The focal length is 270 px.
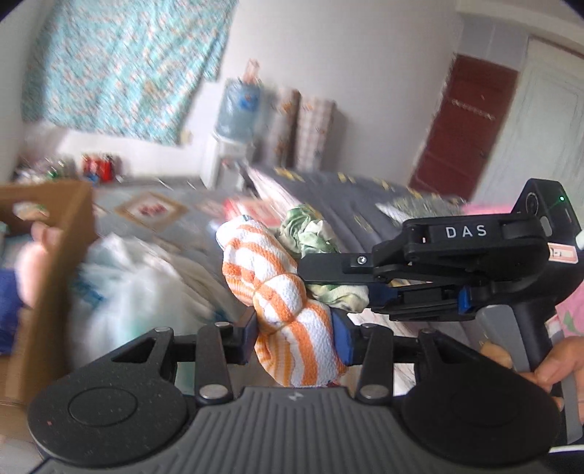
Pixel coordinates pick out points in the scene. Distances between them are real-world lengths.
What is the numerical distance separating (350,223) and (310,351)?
526 mm

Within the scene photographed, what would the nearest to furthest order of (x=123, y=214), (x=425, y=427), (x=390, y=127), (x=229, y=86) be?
(x=425, y=427), (x=123, y=214), (x=229, y=86), (x=390, y=127)

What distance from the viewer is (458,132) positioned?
87.71 inches

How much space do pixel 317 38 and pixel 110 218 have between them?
1922 millimetres

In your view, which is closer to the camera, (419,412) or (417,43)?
(419,412)

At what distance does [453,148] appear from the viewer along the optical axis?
90.94 inches

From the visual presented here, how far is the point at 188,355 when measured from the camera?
86 mm

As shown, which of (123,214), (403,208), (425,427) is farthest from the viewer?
(403,208)

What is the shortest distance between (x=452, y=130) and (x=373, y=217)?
2.360m

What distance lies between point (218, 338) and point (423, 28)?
9.684ft

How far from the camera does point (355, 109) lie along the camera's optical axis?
2043 millimetres

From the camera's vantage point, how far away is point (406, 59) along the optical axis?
1914 mm

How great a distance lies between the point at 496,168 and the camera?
1979 mm

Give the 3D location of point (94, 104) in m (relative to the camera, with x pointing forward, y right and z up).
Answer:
(1.188, -1.270, 0.902)

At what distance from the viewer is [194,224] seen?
480mm

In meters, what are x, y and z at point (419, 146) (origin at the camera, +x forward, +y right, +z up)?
(2.581, 1.301, 1.086)

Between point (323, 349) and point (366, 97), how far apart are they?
2.374m

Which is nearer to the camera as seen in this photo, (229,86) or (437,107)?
(229,86)

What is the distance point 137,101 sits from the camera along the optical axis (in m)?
1.345

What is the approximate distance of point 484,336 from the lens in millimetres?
418

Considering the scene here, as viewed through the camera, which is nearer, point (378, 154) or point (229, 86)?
point (229, 86)

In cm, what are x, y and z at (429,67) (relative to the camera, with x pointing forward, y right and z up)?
(204.3, 130.6, 178.3)

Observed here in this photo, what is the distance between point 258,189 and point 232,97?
1142 millimetres
